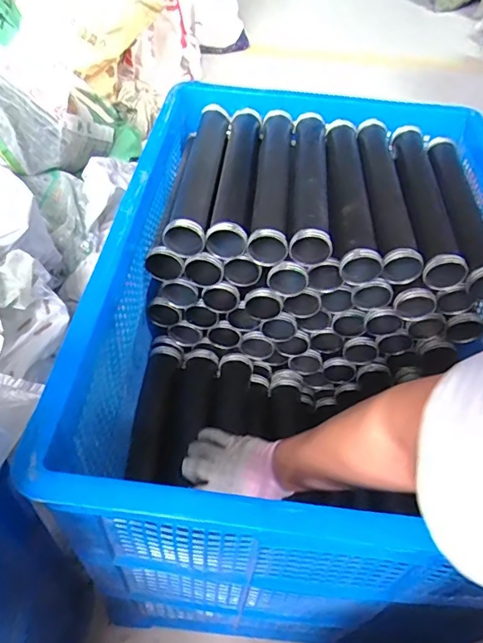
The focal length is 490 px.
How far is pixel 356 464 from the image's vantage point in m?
0.435

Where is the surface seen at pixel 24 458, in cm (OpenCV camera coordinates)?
(-17.5, 11.1, 39.1)

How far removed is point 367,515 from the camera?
37.8 cm

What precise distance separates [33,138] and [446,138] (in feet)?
2.546

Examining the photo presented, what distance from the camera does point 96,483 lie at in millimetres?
383

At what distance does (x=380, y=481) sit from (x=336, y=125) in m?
0.648

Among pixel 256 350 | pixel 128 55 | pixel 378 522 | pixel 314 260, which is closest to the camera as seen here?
pixel 378 522

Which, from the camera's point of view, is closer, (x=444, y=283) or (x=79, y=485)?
(x=79, y=485)

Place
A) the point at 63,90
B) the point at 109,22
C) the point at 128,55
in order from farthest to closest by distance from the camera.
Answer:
the point at 128,55
the point at 109,22
the point at 63,90

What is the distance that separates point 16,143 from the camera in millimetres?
951

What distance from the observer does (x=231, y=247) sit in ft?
2.293

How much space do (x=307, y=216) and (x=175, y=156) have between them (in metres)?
0.332

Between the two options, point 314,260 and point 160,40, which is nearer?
point 314,260

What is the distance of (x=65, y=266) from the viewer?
1021 millimetres

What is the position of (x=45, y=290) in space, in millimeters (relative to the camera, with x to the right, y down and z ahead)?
(-328, -52, 814)

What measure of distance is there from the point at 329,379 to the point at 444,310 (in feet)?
0.765

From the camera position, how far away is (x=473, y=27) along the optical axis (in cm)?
196.6

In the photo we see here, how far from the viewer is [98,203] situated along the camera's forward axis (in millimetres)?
968

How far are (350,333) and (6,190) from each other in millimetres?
644

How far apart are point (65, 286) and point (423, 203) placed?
719 millimetres

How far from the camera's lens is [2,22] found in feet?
2.658

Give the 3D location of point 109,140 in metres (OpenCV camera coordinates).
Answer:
(-0.335, -0.459, 1.232)

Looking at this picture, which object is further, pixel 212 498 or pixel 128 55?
pixel 128 55
